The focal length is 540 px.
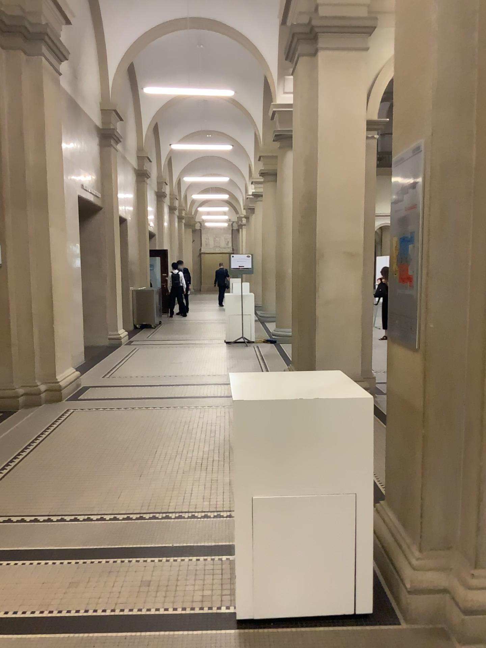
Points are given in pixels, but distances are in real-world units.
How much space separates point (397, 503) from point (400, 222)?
4.44 feet

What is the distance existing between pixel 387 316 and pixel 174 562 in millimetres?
1682

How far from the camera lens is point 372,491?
248 cm

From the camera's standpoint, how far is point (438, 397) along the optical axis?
2344 millimetres

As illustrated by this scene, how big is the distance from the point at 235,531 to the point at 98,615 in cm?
74

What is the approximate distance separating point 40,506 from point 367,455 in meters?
2.26

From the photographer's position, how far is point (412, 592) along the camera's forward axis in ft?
7.66

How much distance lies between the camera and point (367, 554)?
2314 mm

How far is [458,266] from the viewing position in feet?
7.28

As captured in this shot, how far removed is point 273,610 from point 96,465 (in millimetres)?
2189

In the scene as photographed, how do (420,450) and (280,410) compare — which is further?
(420,450)

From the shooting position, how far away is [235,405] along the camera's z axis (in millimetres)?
2303

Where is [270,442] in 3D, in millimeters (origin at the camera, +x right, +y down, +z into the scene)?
(121, 530, 2258)

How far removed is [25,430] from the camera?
4902 mm

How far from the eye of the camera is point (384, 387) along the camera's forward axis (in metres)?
2.75

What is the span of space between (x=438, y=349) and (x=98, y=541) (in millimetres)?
2112

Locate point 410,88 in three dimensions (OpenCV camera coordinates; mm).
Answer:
(746, -1014, 2387)

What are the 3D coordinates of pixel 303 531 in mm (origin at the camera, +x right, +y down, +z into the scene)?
(264, 918, 2299)

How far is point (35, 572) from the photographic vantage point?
8.93ft
